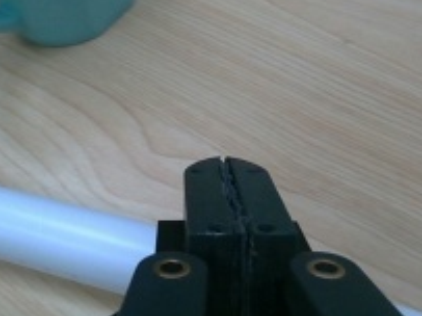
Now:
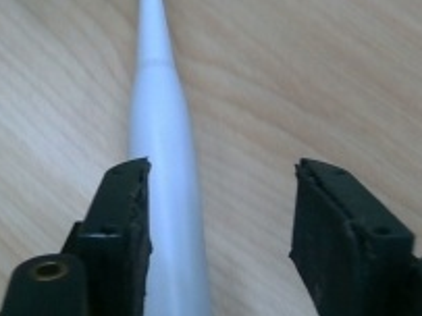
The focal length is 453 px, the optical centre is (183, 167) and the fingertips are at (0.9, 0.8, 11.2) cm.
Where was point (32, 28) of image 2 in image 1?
[9, 148]
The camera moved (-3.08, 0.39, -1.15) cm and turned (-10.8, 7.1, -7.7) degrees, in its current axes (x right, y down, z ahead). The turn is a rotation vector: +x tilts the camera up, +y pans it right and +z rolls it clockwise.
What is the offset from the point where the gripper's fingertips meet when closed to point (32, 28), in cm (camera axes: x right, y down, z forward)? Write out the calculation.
Match in image 1: (9, 148)
Lens distortion: small
Corrected for the turn = (9, 148) rotated by (10.8, -7.1, 7.7) degrees = (-55, 27)
Parallax in x = -55 - 32 = -87 px
Pixels from centre = -55 - 183 = -238 px
Depth = (focal length * move right - pixels from centre * move ahead) / parallax = (453 * (-3.08) - (-238) * (-1.15)) / (-87) = (-1395.24 - 273.7) / (-87) = -1668.94 / (-87) = 19.2 cm
Right of the camera = (x - centre x) * depth / focal length = (32 - 183) * 19.2 / 453 = -6.4 cm
Down from the camera = (y - centre y) * depth / focal length = (28 - 167) * 19.2 / 453 = -5.9 cm
Offset = (right, down, depth) - fingertips = (-6.4, -5.9, 19.2) - (0.9, 0.8, 11.2) = (-7.3, -6.7, 8.0) cm
Between the fingers? no
